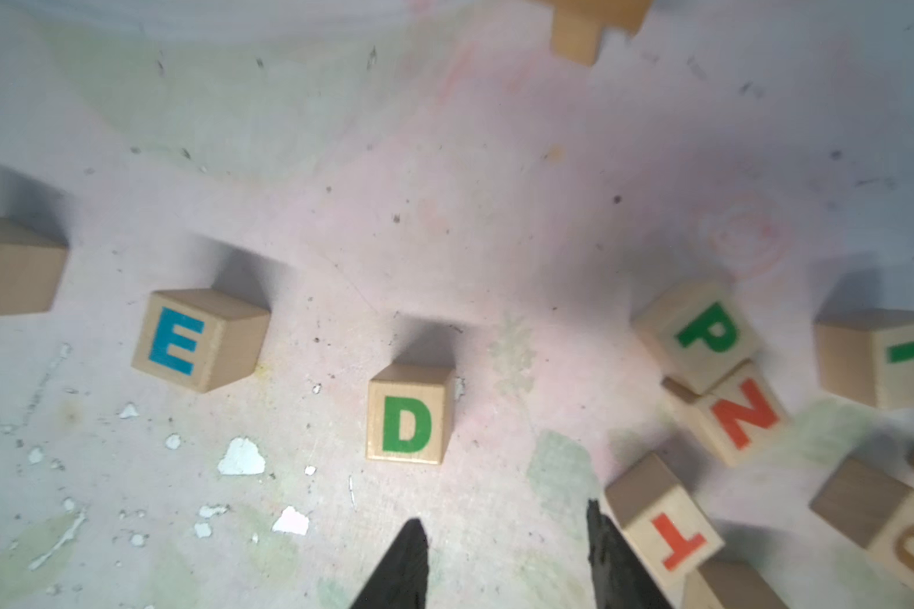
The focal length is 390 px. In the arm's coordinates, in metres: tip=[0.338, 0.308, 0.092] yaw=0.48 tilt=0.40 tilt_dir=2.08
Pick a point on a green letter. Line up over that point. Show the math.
Green letter: pixel (397, 404)
Going straight down, the gripper lands at: (500, 413)
Gap right in the picture ≈ -0.039 m
Gap up in the picture ≈ 0.011 m
Picture right, in the arm's axes = (cos(yaw), sin(yaw)) = (cos(0.48), sin(0.48)) = (0.887, 0.462)
Picture up, in the arm's axes = (-sin(yaw), cos(yaw)) = (-0.462, 0.887)
Move = gap right × picture right + gap up × picture up = -0.039 × (0.887, 0.462) + 0.011 × (-0.462, 0.887) = (-0.040, -0.008) m
New position = tip + move = (0.338, 0.308) + (-0.040, -0.008) = (0.298, 0.300) m
Distance to move = √((-0.040)² + (-0.008)²) = 0.041 m
Lined up before the move (within 0.02 m)? 0.041 ≥ 0.02, so no
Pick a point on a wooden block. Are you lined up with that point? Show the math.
Wooden block: pixel (203, 331)
Going straight down, the gripper lands at: (500, 413)
Gap right in the picture ≈ -0.113 m
Gap up in the picture ≈ 0.036 m
Picture right, in the arm's axes = (cos(yaw), sin(yaw)) = (cos(0.48), sin(0.48)) = (0.887, 0.462)
Picture up, in the arm's axes = (-sin(yaw), cos(yaw)) = (-0.462, 0.887)
Move = gap right × picture right + gap up × picture up = -0.113 × (0.887, 0.462) + 0.036 × (-0.462, 0.887) = (-0.117, -0.020) m
New position = tip + move = (0.338, 0.308) + (-0.117, -0.020) = (0.221, 0.288) m
Distance to move = √((-0.117)² + (-0.020)²) = 0.119 m
Lined up (within 0.02 m)? 0.119 ≥ 0.02, so no
